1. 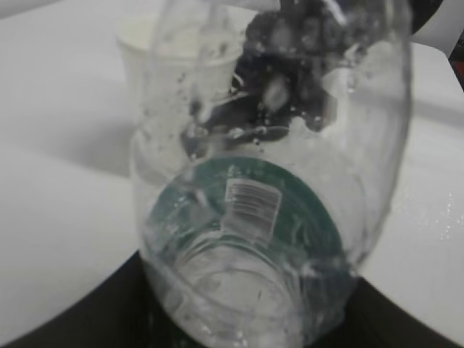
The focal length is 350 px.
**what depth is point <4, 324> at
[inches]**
approx. 5.1 in

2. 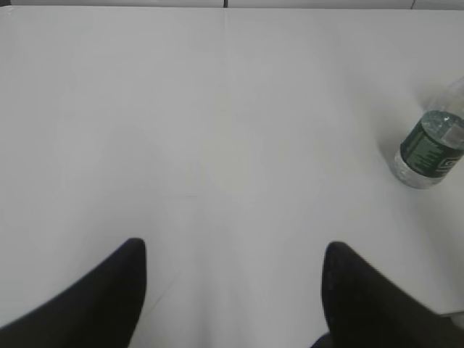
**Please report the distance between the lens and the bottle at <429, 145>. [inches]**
approx. 13.8 in

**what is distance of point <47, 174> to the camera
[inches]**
approx. 14.9 in

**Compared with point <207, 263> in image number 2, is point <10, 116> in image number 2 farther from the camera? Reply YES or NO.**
YES

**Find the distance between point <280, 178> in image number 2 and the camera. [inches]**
approx. 15.6 in

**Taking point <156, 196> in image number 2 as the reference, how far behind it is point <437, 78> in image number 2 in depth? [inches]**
approx. 6.7 in

